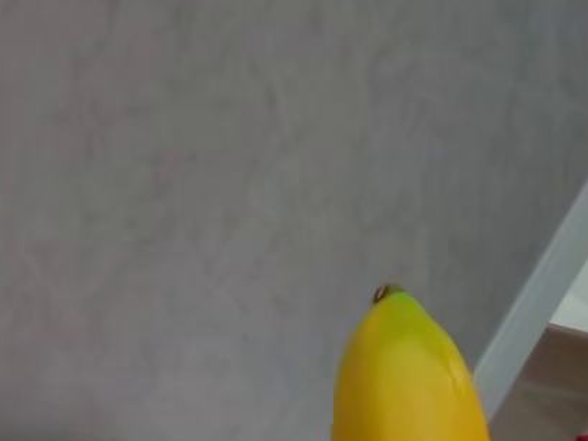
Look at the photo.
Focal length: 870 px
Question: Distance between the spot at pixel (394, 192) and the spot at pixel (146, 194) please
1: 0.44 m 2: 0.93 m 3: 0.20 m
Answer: 3: 0.20 m

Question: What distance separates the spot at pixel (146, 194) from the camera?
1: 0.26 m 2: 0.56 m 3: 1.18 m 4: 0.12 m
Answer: 2: 0.56 m

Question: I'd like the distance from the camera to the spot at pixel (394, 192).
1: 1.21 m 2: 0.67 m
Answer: 2: 0.67 m

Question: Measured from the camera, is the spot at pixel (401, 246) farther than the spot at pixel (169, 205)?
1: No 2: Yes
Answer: 2: Yes

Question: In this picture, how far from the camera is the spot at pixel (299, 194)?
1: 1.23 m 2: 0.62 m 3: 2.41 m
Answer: 2: 0.62 m

